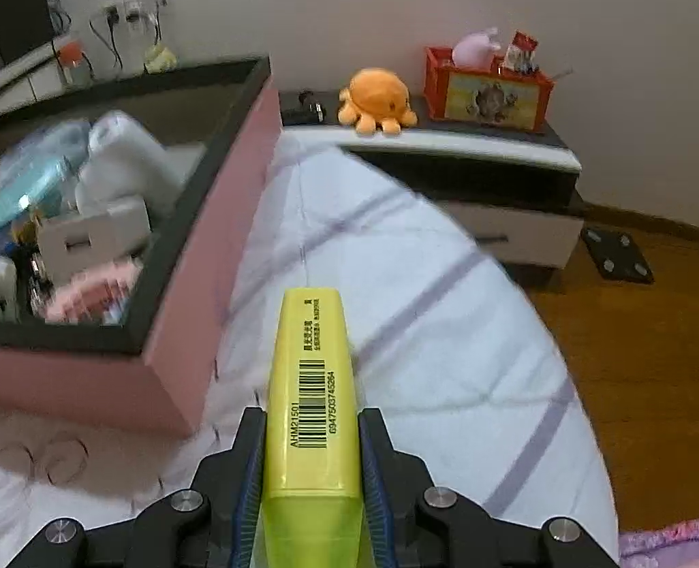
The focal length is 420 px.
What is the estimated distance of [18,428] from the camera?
12.3 cm

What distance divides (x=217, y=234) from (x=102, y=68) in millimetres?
1359

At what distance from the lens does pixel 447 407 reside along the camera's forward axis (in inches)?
5.36

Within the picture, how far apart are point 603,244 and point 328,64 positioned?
110.1cm

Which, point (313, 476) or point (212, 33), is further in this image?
point (212, 33)

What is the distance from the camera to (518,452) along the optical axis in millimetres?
124

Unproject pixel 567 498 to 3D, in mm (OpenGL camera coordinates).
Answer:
(74, -68, -112)

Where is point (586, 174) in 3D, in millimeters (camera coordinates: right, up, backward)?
(865, 407, -1320)

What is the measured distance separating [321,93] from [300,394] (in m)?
1.170

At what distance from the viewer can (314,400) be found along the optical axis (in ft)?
0.351

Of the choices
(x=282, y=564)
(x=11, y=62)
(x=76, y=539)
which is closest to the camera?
(x=76, y=539)

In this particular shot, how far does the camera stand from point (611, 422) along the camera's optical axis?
85.4cm

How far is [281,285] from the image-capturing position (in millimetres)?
176

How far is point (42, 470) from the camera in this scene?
11.2 centimetres

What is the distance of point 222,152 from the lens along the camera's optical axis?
0.547 ft

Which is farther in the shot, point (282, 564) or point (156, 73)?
point (156, 73)

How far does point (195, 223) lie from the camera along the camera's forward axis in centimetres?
13.5

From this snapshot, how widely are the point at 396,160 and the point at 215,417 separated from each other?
2.955 ft

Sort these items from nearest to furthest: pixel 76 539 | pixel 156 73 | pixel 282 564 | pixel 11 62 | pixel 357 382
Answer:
1. pixel 76 539
2. pixel 282 564
3. pixel 357 382
4. pixel 156 73
5. pixel 11 62

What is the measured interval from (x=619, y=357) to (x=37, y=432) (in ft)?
4.076

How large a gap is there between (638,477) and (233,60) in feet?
3.601

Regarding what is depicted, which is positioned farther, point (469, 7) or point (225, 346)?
point (469, 7)

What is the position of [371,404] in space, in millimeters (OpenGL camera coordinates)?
(8, -40, -137)
